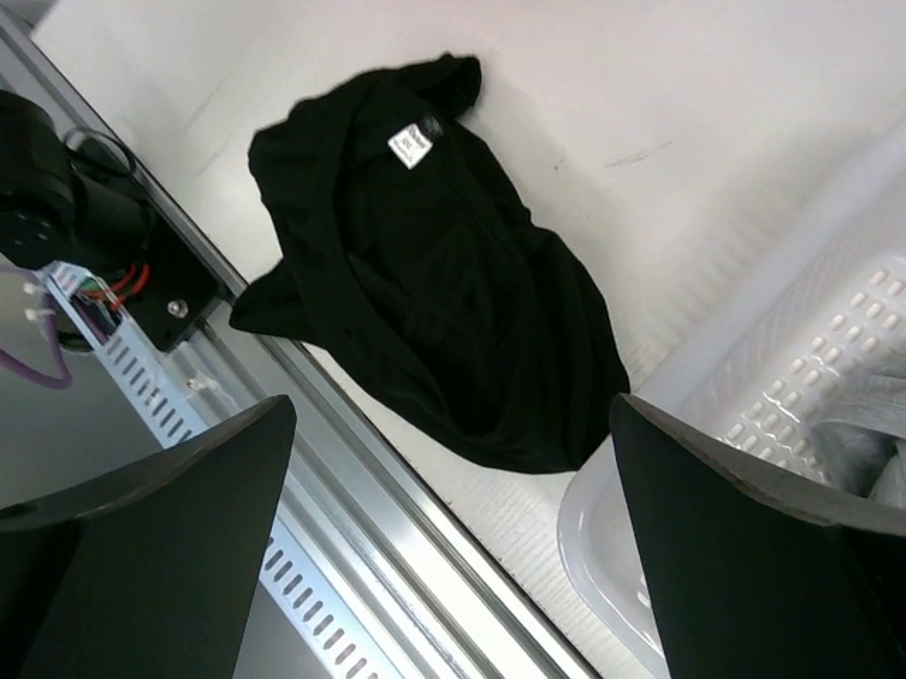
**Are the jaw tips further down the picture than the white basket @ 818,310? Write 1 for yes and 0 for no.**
1

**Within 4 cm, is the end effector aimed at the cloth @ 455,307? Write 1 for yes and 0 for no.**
0

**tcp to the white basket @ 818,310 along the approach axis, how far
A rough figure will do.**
12 cm

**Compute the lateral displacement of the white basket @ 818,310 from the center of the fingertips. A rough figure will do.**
right 20 cm

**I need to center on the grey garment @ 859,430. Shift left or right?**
right

